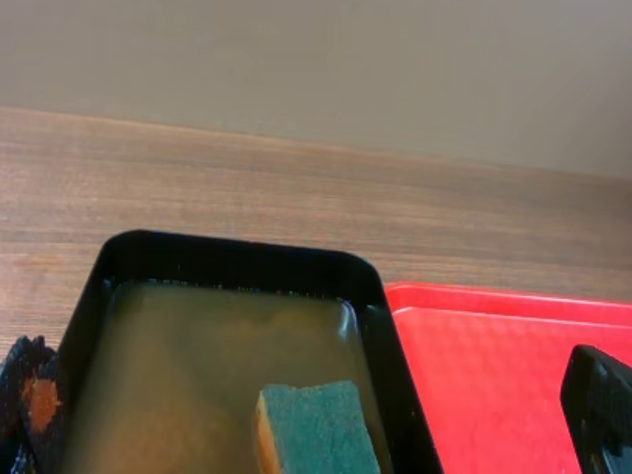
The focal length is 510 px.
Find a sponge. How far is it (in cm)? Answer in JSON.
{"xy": [310, 432], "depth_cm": 24.4}
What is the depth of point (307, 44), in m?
0.58
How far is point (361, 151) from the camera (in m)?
0.65
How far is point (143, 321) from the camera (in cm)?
32.1
